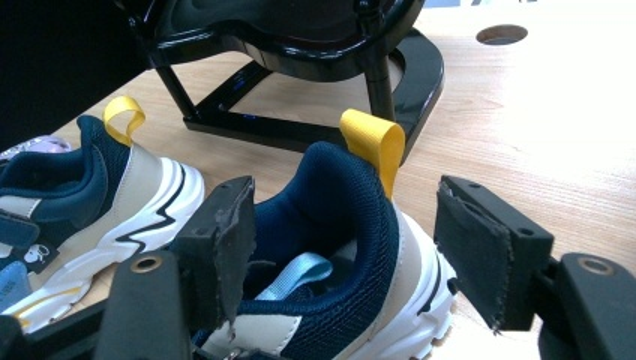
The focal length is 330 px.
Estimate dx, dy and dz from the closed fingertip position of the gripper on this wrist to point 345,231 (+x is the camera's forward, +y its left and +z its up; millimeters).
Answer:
(45, -5, -19)

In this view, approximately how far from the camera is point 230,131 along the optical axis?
1.128 ft

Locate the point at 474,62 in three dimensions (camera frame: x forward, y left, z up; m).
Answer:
(0.333, -0.161, 0.120)

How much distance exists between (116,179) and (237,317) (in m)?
0.178

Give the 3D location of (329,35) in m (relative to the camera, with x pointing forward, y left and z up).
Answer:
(0.203, -0.007, 0.090)

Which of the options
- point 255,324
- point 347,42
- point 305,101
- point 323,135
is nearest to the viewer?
point 255,324

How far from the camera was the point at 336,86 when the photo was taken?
1.205ft

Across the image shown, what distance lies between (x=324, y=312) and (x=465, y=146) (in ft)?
0.651

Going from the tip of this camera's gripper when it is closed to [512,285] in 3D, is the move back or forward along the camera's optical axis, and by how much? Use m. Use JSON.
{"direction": "back", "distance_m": 0.043}

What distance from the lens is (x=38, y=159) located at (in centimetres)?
24.1

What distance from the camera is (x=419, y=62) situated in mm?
337

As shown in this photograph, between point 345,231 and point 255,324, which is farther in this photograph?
point 345,231

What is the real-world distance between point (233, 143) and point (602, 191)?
11.95 inches

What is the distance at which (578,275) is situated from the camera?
0.196ft

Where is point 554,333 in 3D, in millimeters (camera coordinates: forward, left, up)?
(64, -47, -30)

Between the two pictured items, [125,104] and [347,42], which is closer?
[347,42]

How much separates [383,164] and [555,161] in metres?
0.175

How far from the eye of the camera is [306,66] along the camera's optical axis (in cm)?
20.6

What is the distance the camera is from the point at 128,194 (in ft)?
0.760

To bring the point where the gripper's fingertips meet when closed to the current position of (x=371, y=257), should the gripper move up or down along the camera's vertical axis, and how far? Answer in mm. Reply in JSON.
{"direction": "down", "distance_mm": 21}

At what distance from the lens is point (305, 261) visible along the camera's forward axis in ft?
0.514

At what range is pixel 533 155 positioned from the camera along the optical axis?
0.233 meters

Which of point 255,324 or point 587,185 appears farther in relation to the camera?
point 587,185

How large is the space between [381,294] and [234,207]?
6.9 centimetres

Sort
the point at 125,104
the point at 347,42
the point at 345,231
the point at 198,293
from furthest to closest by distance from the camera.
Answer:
the point at 125,104, the point at 347,42, the point at 345,231, the point at 198,293

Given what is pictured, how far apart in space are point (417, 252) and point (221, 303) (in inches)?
4.15

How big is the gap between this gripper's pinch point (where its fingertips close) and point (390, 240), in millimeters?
26
